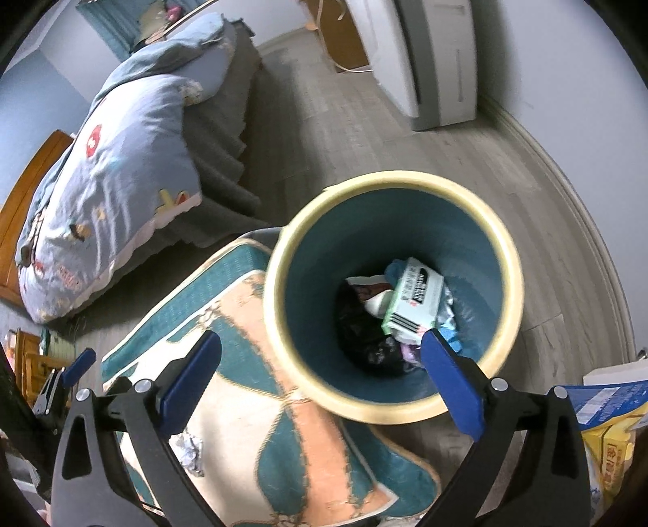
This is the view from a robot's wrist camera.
**Point (x=459, y=181) — depth? Answer in centimetres. Round it. Return JSON.**
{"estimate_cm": 52}

**I want to know how far point (x=204, y=309) is from the camera. Answer in centimetres. Round it. Return JSON.**
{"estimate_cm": 33}

**Is the separation between point (x=272, y=328) and the camera under 40 centimeters? Return JSON.**
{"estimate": true}

**Work out how much farther point (x=133, y=355) lies from the camera than point (x=374, y=174) does. Answer in centimetres. Round it. Return JSON.**
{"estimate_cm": 8}

**Say whether point (x=288, y=390) sits closer to the lens than point (x=288, y=192) does. Return JSON.**
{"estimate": true}

**Let me check the distance from point (x=204, y=309) to point (x=374, y=174). Answer in centimetres. Round it. Return JSON.**
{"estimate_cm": 29}

